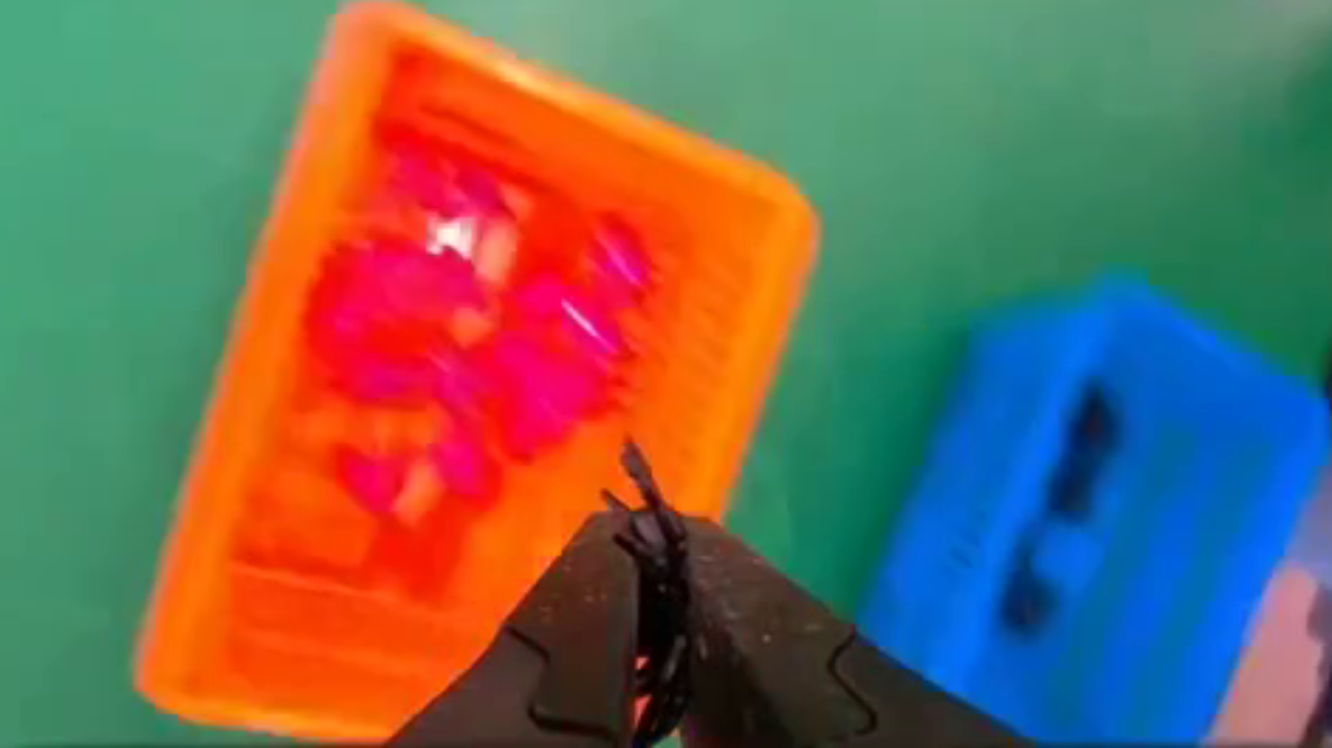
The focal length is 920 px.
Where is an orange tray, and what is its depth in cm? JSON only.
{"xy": [331, 602], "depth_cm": 24.6}
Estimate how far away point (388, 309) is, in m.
0.243
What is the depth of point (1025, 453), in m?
0.261
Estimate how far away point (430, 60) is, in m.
0.192
